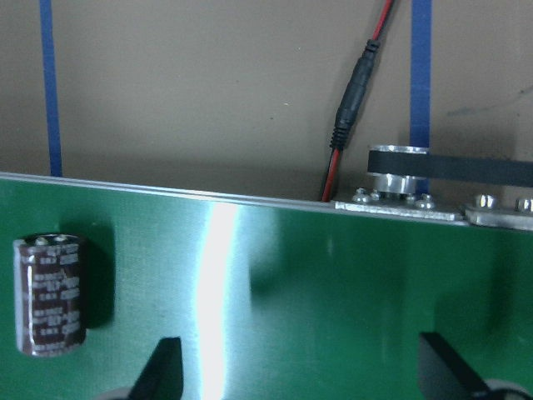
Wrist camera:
Is the capacitor sitting left or right of the fingertips?
(a) left
(b) right
Answer: (a) left
How far ahead, along the approach direction, is the capacitor from the gripper fingers in mm?
Answer: 18 mm
